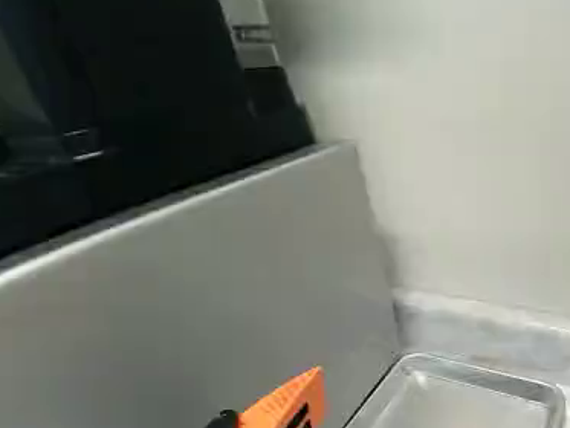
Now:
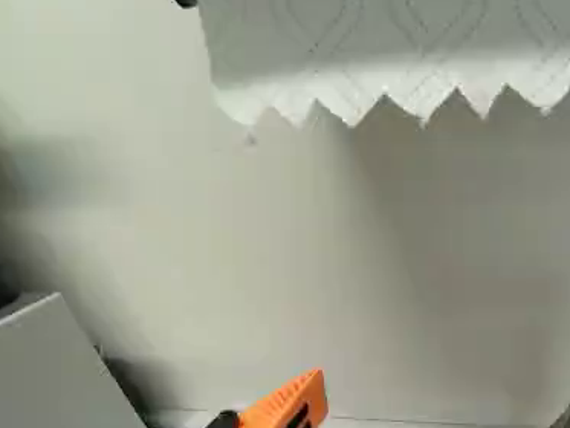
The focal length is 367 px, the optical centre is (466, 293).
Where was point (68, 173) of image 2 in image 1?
[361, 20]
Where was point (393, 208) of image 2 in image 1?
out of view
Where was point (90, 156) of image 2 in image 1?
out of view
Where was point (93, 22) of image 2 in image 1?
out of view
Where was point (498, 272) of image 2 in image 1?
out of view
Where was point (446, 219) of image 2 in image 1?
out of view
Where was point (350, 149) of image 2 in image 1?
out of view
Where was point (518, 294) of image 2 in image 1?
out of view
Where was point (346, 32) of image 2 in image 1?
out of view
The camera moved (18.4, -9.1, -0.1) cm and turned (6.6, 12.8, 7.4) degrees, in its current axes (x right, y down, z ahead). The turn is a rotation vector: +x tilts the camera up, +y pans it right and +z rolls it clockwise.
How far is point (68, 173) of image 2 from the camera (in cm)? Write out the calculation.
Match in image 1: (361, 20)
Lens distortion: too large to triangulate
Estimated depth: about 36.1 cm
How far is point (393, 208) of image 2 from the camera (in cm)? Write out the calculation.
Match in image 1: out of view, so can't triangulate
Estimated depth: about 34.0 cm
